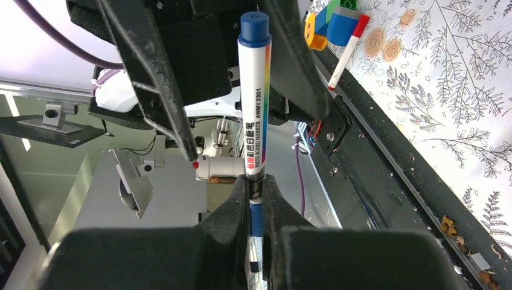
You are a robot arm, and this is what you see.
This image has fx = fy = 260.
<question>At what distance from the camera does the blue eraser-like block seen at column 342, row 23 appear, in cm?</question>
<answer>38.7 centimetres</answer>
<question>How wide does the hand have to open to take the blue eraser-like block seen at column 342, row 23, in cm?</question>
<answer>3.7 centimetres</answer>
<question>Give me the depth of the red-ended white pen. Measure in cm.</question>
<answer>37.9 centimetres</answer>
